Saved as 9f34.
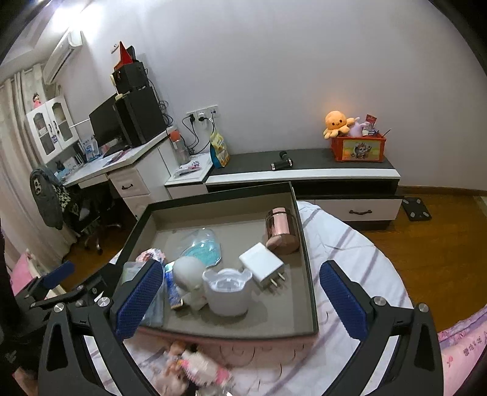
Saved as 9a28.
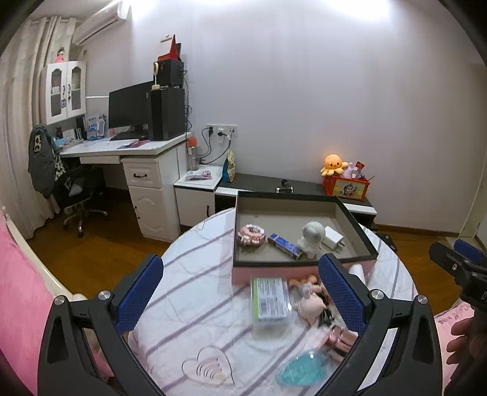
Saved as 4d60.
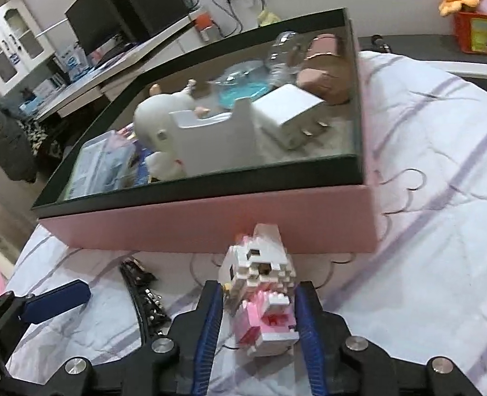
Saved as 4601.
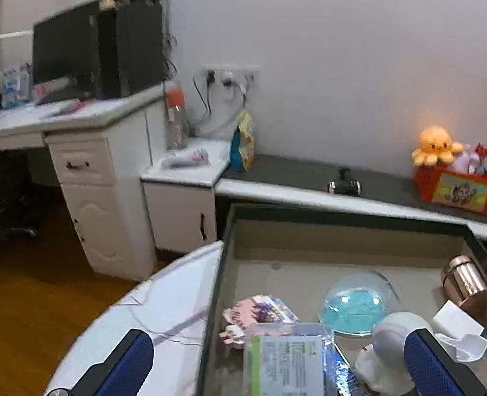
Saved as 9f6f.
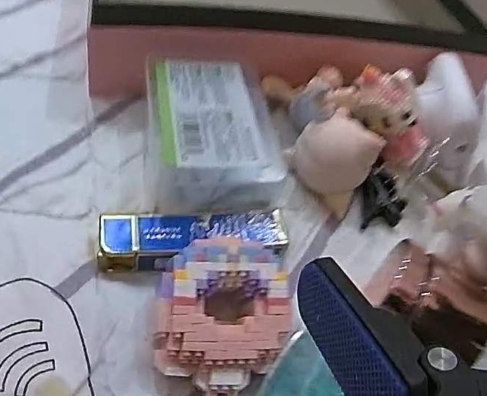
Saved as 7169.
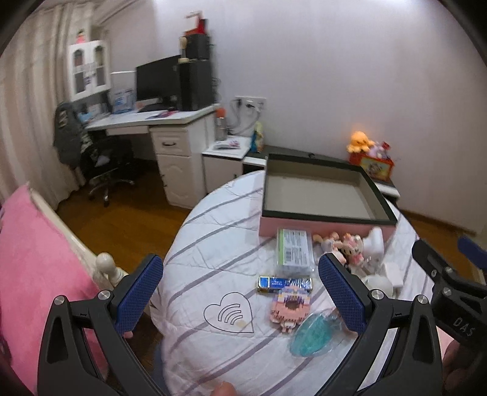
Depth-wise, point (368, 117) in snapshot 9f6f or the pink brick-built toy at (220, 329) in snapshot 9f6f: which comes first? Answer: The pink brick-built toy at (220, 329) in snapshot 9f6f
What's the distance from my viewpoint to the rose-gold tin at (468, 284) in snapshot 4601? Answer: 9.0 inches
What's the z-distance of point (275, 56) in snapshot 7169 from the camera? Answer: 41.4 inches
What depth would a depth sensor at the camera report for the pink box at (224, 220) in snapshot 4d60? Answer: 5.5 inches
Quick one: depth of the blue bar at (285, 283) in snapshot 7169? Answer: 9.5 inches
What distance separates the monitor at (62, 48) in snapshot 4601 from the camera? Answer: 45.3 inches
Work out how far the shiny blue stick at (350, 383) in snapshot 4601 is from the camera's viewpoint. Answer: 7.0 inches
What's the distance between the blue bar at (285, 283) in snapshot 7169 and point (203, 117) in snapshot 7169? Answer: 48.6 inches
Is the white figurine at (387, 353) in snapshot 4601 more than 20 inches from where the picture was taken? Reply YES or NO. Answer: NO
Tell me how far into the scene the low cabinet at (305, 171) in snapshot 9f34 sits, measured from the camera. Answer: 38.4 inches
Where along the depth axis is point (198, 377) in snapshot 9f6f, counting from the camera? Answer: 6.1 inches
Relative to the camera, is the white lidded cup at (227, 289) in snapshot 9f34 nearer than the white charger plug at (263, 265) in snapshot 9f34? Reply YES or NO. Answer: YES
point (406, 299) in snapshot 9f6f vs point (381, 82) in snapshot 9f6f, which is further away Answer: Point (381, 82) in snapshot 9f6f
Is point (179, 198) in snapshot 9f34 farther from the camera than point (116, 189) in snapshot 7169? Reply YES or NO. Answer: NO
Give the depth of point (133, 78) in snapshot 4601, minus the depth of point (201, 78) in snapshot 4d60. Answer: 27.6 inches
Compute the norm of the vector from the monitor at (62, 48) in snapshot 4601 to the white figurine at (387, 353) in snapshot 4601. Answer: 64.2 inches
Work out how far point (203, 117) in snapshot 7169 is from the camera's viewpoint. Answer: 47.6 inches
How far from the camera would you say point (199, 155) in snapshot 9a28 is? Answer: 59.3 inches
